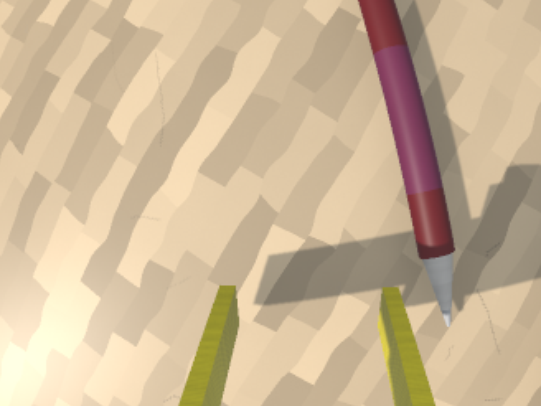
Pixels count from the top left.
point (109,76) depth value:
125 millimetres.
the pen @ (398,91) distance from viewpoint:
104 millimetres.
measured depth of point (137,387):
125 millimetres.
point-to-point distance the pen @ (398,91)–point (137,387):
123 millimetres.
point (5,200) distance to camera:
130 millimetres.
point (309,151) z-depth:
118 millimetres.
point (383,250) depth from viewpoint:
116 millimetres.
